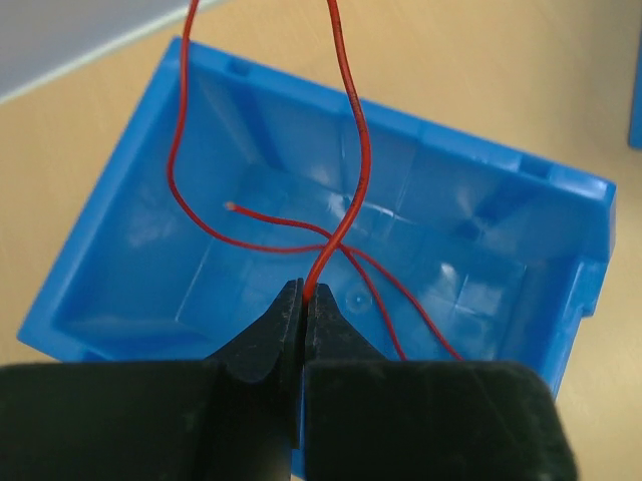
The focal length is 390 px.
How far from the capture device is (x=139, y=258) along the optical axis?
20.2 centimetres

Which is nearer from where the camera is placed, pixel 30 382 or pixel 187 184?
pixel 30 382

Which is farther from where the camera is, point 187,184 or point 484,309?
point 484,309

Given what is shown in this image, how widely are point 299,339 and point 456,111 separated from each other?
24.4cm

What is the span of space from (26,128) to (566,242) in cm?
39.0

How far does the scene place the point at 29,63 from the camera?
0.313 metres

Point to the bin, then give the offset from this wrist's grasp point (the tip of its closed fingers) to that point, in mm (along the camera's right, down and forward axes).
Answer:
(502, 291), offset (122, 13, 106)

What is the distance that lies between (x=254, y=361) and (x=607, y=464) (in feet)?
0.871

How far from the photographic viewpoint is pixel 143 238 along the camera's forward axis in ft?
0.653

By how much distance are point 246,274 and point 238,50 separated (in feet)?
0.584

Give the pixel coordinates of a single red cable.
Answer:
(365, 151)

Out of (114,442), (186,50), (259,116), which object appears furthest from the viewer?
(259,116)

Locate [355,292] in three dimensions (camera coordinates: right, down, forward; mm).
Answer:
(21, 31, 261)

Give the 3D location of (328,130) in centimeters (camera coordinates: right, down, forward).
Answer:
(0.2, -5.6, 18.9)

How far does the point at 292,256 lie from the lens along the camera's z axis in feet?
0.882

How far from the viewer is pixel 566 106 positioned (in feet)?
0.906

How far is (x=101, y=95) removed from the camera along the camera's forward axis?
0.311 metres

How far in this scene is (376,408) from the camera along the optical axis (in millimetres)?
32

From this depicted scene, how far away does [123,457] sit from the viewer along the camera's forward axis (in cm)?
2.9
